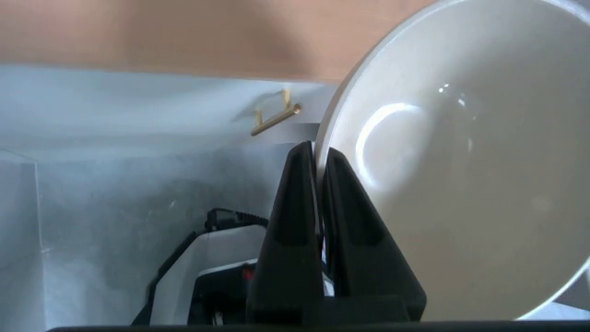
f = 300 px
Question: camera to point 340,45 longer than camera to point 7,31?
Answer: yep

Question: is the camera less than 40 centimeters away from point 110,189
Answer: nope

Question: Report the depth value at point 31,21.
Answer: 19.7 centimeters

Question: Looking at this photo, is point 375,119 or point 57,307 farther from where the picture was taken?
Answer: point 57,307

Question: Is the separation between point 42,287 and the camera under 50 centimeters?
Answer: nope

